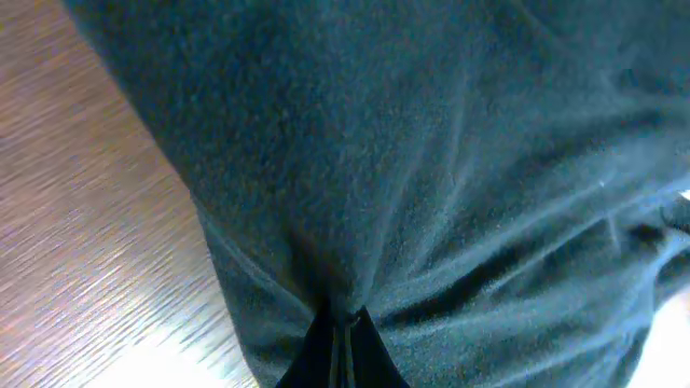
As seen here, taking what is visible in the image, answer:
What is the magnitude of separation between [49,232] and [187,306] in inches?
2.00

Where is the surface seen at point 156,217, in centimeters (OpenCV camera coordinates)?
(-6.5, 0.8, 12.0)

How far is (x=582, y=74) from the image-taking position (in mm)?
160

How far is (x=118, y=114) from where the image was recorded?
10.8 centimetres

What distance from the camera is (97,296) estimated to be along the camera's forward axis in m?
0.120

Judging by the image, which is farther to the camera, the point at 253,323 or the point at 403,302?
the point at 403,302

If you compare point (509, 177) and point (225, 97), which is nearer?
point (225, 97)

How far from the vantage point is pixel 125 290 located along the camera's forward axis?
0.123m

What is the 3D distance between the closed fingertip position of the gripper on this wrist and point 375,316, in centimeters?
6.5

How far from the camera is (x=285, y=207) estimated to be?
0.130 m

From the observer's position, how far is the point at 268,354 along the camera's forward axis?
0.144 metres

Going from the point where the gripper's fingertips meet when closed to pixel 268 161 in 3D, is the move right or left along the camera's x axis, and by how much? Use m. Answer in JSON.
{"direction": "left", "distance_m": 0.026}

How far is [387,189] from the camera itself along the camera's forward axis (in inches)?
5.47

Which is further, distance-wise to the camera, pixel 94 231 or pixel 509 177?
pixel 509 177

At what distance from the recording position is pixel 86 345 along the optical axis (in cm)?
12.3

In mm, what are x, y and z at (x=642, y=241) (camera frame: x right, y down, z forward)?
(180, 29, 211)

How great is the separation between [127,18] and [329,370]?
0.362ft

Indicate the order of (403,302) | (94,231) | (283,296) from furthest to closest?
(403,302) > (283,296) > (94,231)

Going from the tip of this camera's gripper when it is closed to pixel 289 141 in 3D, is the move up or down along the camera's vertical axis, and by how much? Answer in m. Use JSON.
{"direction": "up", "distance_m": 0.052}

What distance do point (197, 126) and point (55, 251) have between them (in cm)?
6.1

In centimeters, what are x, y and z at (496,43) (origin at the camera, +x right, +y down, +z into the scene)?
(6.1, -6.2, 14.2)

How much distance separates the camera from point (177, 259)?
0.126m

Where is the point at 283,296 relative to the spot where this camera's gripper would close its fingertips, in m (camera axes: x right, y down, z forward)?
(-0.024, 0.006, 0.040)

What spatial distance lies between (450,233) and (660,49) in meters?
0.147

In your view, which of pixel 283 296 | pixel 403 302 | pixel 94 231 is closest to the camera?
pixel 94 231

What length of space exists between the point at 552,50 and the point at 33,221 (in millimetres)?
205

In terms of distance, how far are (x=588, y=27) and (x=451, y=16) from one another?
0.075 m
